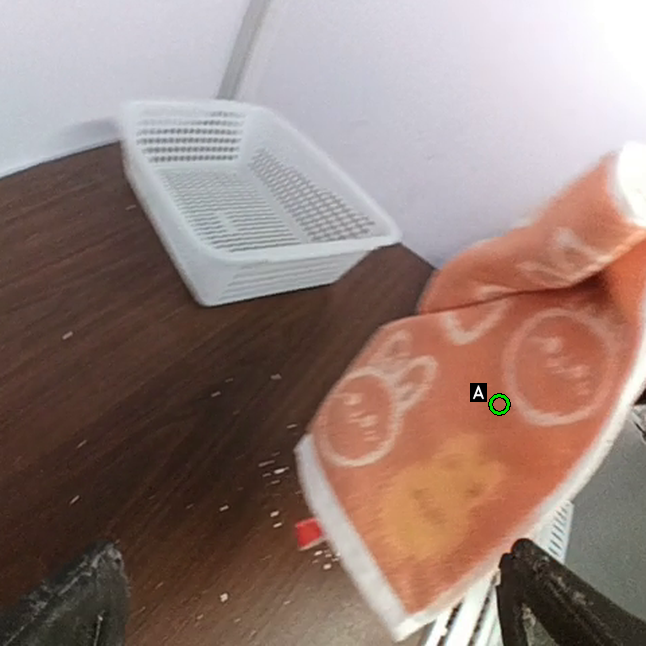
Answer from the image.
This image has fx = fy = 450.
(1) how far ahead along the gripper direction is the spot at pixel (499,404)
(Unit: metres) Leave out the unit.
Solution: 0.080
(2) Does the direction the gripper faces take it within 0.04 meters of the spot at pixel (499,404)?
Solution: no
